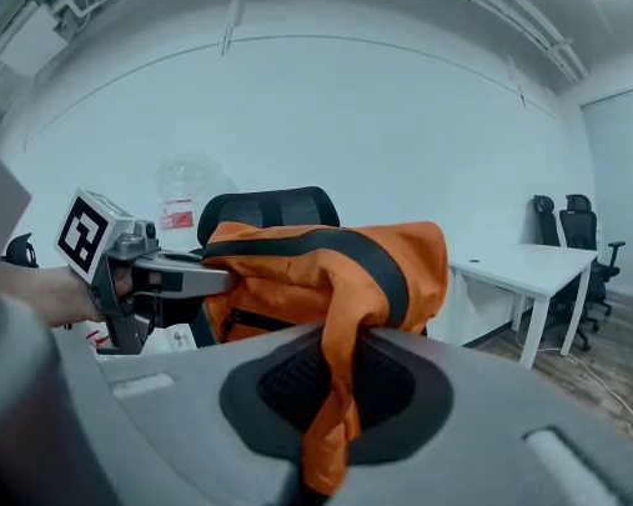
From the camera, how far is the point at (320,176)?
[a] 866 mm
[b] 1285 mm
[a]
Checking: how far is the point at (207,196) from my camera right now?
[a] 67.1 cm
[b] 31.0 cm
[a]
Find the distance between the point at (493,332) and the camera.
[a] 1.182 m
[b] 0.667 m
[a]
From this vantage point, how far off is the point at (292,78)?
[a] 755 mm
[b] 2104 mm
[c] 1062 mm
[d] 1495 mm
[a]
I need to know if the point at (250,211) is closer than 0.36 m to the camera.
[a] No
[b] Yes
[a]
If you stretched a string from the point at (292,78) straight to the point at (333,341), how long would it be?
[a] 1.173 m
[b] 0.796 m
[a]
